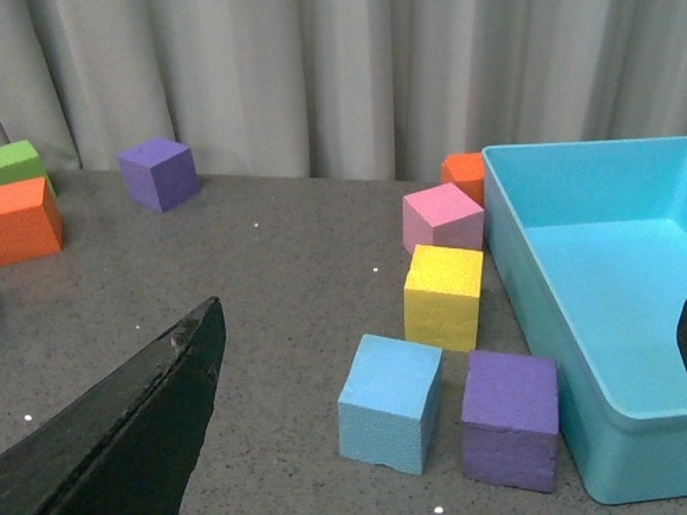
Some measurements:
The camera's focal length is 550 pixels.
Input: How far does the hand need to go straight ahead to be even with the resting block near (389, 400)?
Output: 16.1 cm.
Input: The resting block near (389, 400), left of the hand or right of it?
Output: Left.
